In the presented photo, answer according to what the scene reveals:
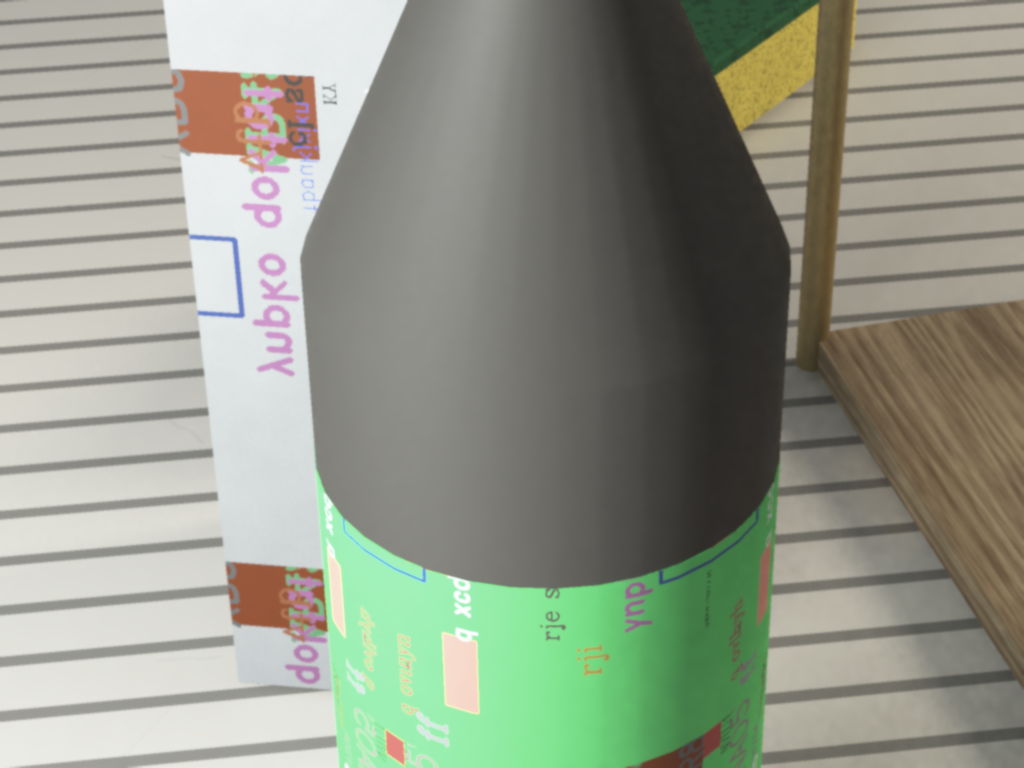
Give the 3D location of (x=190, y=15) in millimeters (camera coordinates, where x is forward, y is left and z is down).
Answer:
(461, 62, -72)

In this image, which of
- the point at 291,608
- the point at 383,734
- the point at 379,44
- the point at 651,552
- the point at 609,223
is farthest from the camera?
the point at 291,608

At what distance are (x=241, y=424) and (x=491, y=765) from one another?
0.515 ft

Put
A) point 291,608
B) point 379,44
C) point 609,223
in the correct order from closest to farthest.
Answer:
point 609,223, point 379,44, point 291,608

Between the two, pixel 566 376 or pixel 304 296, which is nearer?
pixel 566 376

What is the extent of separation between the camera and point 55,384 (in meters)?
0.665

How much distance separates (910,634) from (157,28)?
15.68 inches

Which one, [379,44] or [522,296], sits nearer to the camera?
[522,296]

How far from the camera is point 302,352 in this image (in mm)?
504

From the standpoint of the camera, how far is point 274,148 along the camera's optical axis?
475mm

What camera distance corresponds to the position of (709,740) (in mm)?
389

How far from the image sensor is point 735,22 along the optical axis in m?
0.766

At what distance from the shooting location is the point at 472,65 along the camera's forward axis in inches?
12.97

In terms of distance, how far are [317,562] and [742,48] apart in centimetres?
28.8

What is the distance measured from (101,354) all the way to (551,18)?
37.4 cm

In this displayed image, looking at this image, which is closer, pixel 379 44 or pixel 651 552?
pixel 651 552

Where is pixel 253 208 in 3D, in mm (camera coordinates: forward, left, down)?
(484, 53, -36)

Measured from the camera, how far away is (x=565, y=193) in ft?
1.085

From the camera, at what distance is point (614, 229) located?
1.093ft

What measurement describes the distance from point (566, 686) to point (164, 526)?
0.862 ft

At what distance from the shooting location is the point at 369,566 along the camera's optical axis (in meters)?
0.371

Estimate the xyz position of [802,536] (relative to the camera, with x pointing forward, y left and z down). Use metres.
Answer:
(0.605, -0.074, 0.039)

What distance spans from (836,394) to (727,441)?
0.300m
